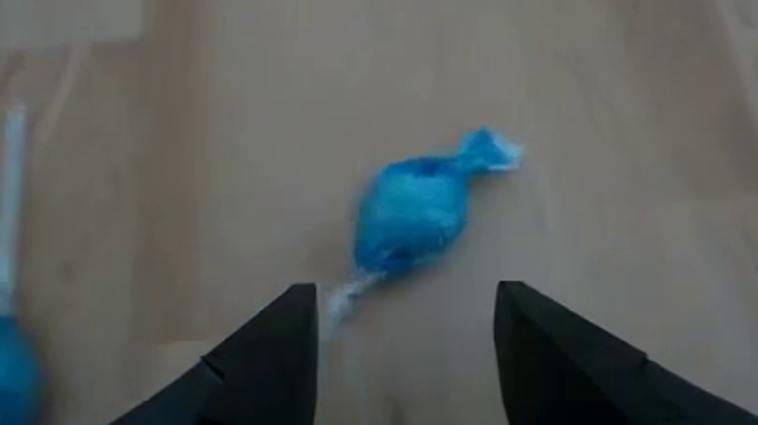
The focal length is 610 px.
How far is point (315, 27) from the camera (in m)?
0.154
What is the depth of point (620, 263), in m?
0.126
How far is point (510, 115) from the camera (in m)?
0.141
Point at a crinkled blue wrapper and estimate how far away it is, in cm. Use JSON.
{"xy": [410, 225], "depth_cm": 12.0}
